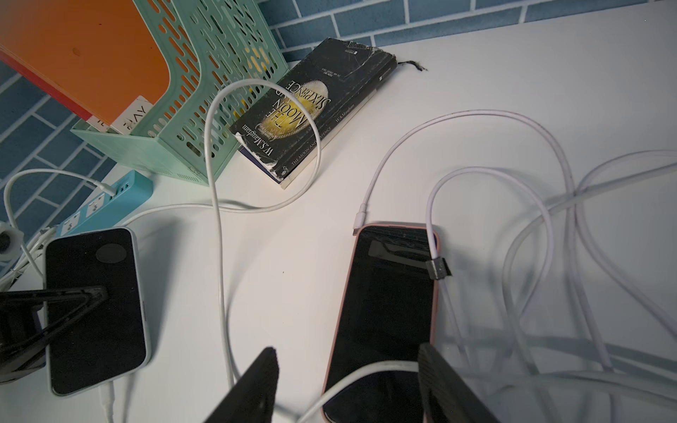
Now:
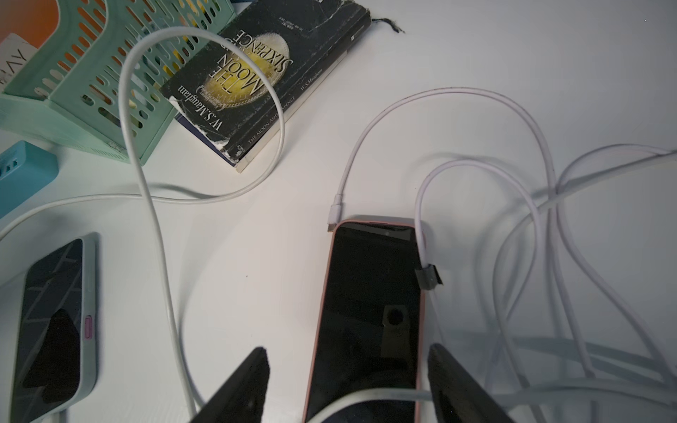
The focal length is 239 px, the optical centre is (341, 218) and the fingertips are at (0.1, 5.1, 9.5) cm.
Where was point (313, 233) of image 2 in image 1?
[340, 239]
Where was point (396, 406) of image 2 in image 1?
[403, 382]
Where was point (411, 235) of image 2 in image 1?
[425, 236]
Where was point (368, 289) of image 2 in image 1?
[385, 283]
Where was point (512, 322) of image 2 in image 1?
[527, 319]
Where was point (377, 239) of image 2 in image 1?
[395, 241]
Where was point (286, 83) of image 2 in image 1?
[324, 117]
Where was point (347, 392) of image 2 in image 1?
[361, 365]
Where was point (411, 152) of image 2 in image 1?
[430, 167]
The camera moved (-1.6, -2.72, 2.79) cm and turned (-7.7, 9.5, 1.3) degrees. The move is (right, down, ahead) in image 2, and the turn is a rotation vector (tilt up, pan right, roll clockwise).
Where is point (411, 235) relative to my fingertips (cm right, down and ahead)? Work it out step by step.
Same point in image 1: (425, 236)
Lens distortion: small
Without the rotation = (425, 236) rotated by (7.7, -9.5, -1.3) degrees = (382, 202)
Disparity in y = 202 − 235 = -33 px
Pixels from centre = 202 − 218 = -16 px
Depth = (focal length × move down − pixels from centre × move ahead) / disparity = (239 × (-2.72) − (-16) × 2.79) / (-33) = (-650.08 − (-44.64)) / (-33) = -605.44 / (-33) = 18.3 cm
Right of the camera = (x − centre x) × depth / focal length = (411 − 341) × 18.3 / 239 = 5.4 cm
Down from the camera = (y − centre y) × depth / focal length = (235 − 218) × 18.3 / 239 = 1.3 cm
From the fingertips = (right, down, depth) − fingertips = (5.4, 1.3, 18.3) − (0.1, 5.1, 9.5) = (5.3, -3.8, 8.8) cm
Between the fingers? no
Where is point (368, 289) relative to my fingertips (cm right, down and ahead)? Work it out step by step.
Same point in image 1: (385, 283)
Lens distortion: small
Without the rotation = (385, 283) rotated by (7.7, -9.5, -1.3) degrees = (345, 248)
Disparity in y = 248 − 289 = -41 px
Pixels from centre = 248 − 218 = 30 px
Depth = (focal length × move down − pixels from centre × move ahead) / disparity = (239 × (-2.72) − 30 × 2.79) / (-41) = (-650.08 − 83.7) / (-41) = -733.78 / (-41) = 17.9 cm
Right of the camera ≈ 2.0 cm
Down from the camera ≈ 4.9 cm
From the fingertips = (right, down, depth) − fingertips = (2.0, 4.9, 17.9) − (0.1, 5.1, 9.5) = (1.9, -0.2, 8.4) cm
Between the fingers? no
